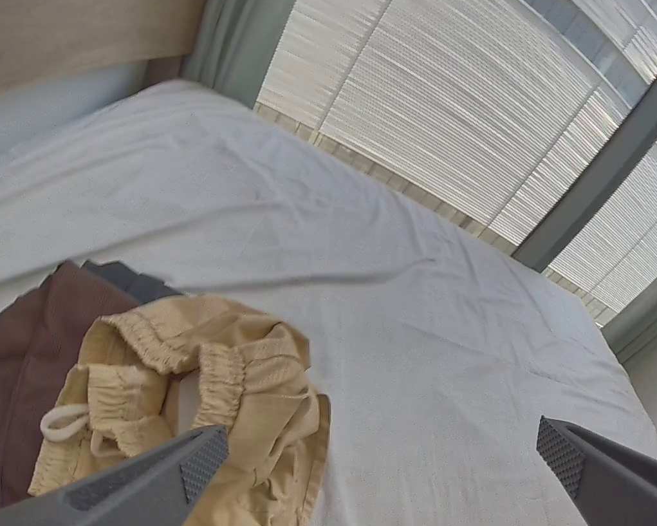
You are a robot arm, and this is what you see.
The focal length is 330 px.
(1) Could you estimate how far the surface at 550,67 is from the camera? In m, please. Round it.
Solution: ~0.97 meters
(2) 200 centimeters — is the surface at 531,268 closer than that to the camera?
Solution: Yes
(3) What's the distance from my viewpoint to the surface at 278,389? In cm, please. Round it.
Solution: ~22 centimeters
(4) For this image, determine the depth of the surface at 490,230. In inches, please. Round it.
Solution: ~54 inches
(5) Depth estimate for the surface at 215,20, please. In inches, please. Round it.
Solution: ~35 inches
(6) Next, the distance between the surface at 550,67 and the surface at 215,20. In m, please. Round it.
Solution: ~1.18 meters
